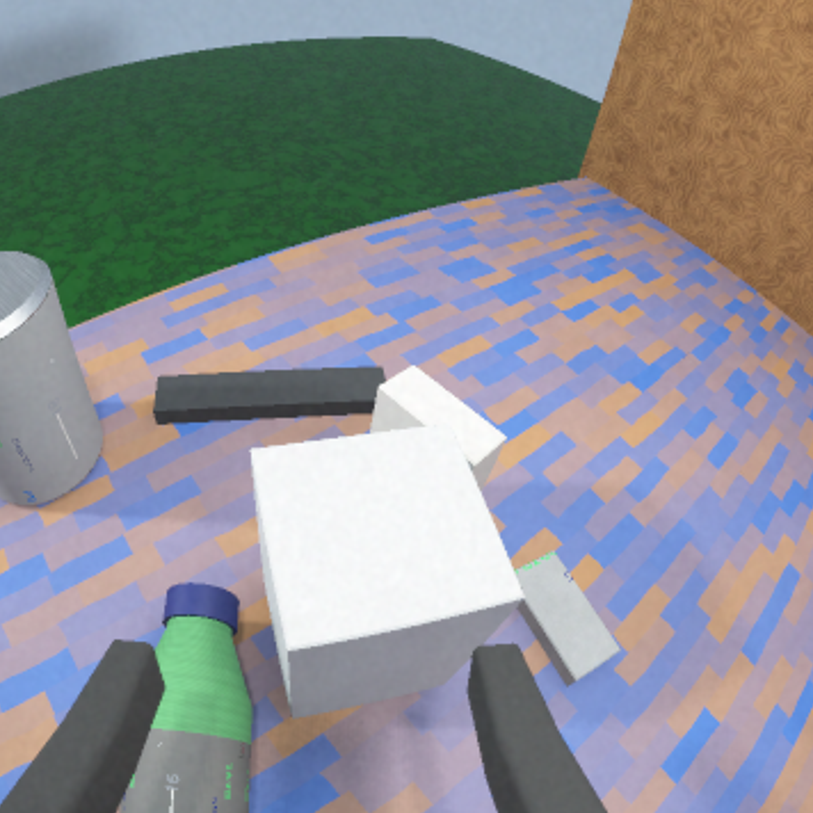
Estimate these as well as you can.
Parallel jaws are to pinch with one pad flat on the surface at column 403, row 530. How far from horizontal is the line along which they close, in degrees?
90
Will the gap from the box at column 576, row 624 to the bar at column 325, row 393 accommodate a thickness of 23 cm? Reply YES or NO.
NO
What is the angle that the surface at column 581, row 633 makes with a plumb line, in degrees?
90
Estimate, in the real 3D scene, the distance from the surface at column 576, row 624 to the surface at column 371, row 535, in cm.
14
